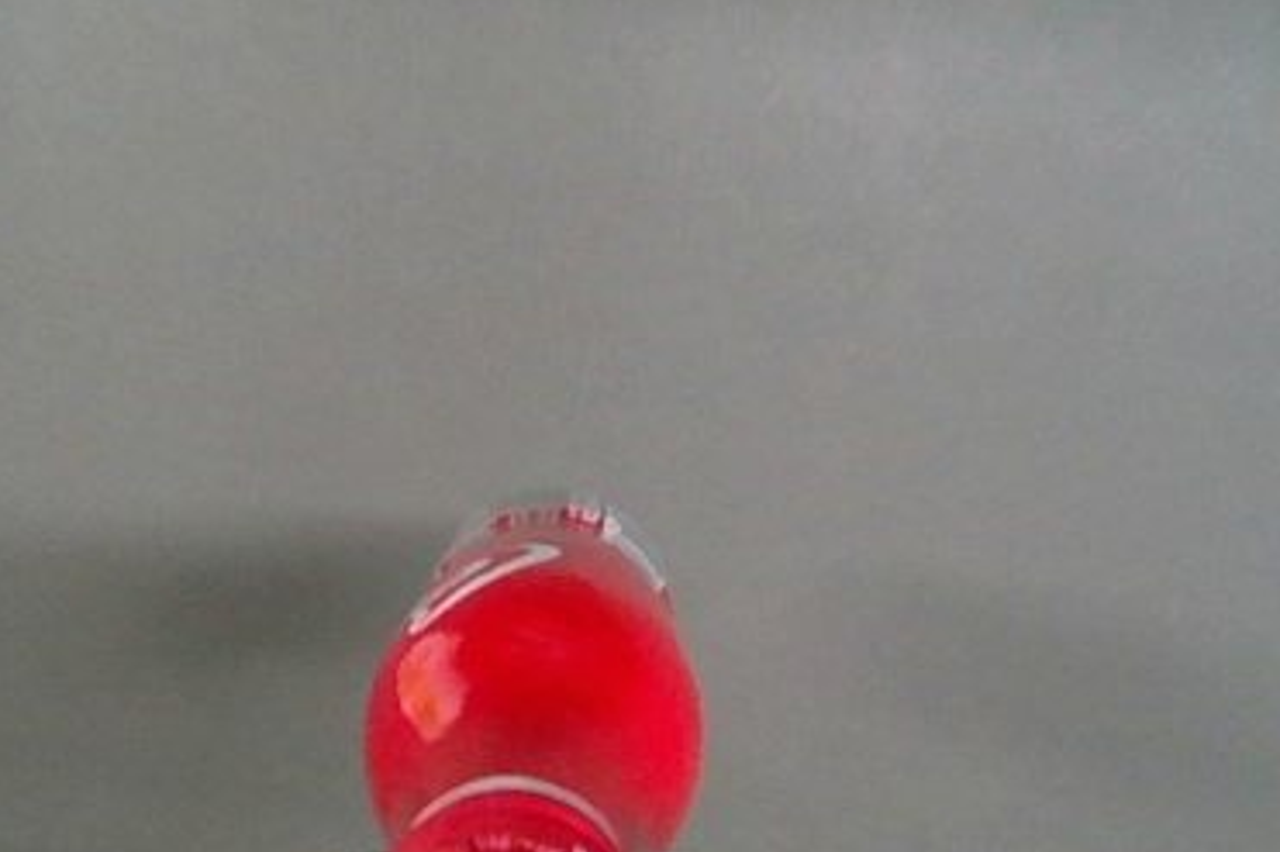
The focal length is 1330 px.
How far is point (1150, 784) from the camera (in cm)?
50.8
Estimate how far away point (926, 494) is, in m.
0.489
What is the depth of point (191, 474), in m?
0.484
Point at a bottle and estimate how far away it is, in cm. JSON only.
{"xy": [533, 708], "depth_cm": 17.0}
